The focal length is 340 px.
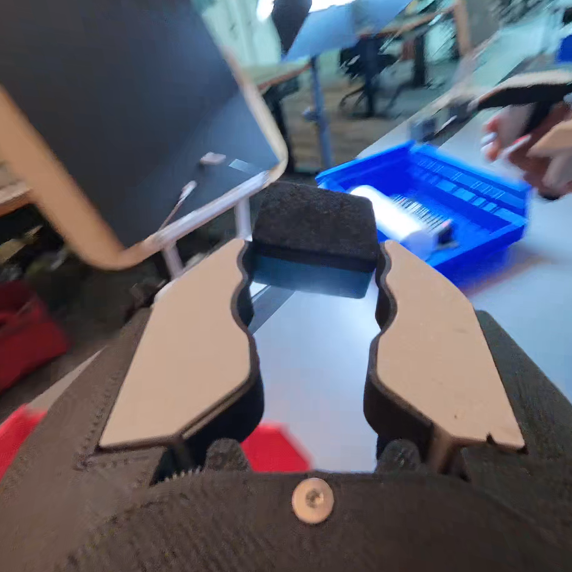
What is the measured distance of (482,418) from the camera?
64 millimetres

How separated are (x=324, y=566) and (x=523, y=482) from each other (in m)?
0.035

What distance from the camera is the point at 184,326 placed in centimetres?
8.9

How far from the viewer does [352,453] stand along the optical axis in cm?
35.8

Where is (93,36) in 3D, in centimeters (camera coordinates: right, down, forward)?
(-23.1, -30.5, 42.2)

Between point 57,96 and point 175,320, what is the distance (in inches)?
17.75

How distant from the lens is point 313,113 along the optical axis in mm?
800

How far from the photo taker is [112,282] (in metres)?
2.079

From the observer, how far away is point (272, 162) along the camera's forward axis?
1.827 ft

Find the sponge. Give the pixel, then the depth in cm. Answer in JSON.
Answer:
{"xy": [313, 230], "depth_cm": 13.2}

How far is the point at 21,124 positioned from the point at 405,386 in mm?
488

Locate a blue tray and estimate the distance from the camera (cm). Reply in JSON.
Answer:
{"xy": [481, 212], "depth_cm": 54.0}

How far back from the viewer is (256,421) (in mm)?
80

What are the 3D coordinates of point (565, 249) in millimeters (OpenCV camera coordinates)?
(432, -57, 485)

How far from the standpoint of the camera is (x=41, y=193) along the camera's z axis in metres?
0.404

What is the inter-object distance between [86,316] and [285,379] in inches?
69.46
